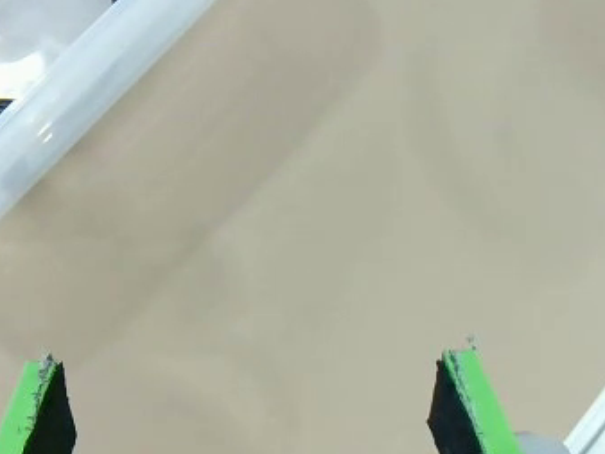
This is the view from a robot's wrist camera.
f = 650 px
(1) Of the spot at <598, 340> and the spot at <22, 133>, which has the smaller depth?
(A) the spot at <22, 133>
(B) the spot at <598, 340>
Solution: A
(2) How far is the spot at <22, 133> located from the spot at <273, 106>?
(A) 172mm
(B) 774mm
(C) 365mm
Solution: A
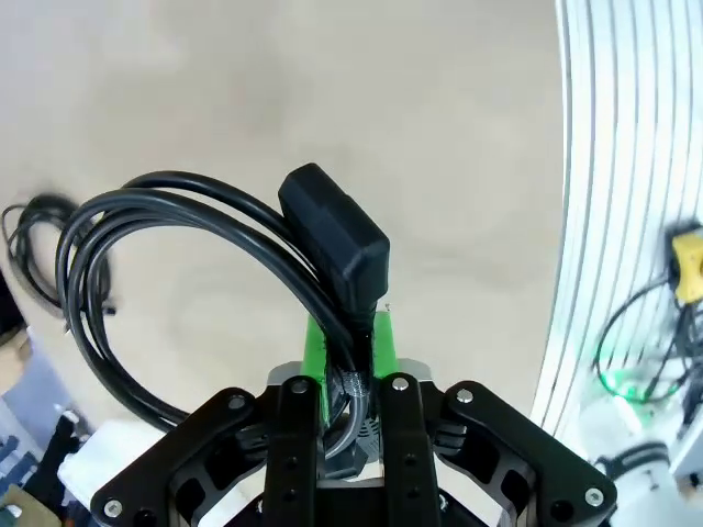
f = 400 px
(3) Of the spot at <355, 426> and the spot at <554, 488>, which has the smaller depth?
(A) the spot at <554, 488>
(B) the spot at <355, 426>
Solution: A
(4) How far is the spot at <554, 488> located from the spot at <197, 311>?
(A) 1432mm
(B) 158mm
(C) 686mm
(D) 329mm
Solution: D
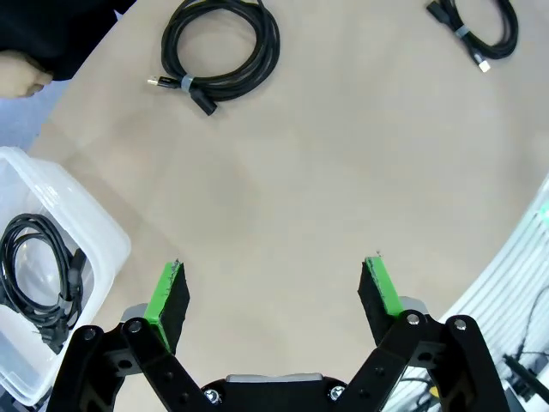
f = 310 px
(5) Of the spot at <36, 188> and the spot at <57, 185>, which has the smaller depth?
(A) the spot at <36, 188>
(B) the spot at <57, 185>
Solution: A
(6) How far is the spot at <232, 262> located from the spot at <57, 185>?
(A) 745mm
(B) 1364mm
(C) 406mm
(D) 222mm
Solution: D
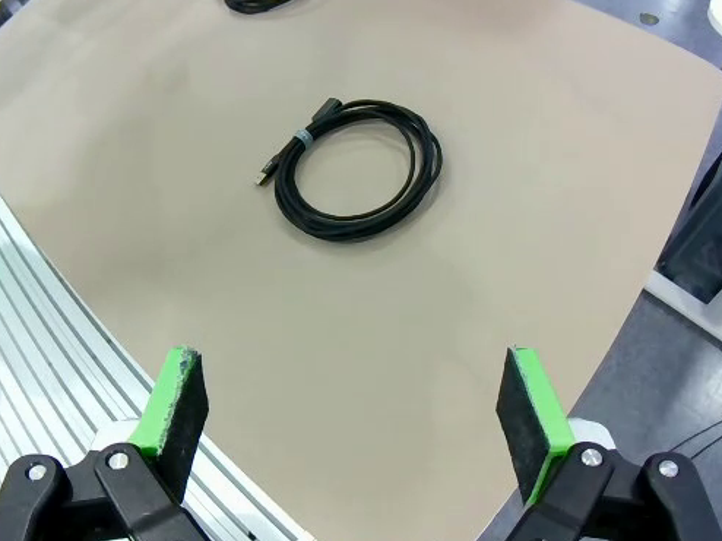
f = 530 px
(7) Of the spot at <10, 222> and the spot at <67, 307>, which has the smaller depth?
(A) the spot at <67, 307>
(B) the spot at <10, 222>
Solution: A
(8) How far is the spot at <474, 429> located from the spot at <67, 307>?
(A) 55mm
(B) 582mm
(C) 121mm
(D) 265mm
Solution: B
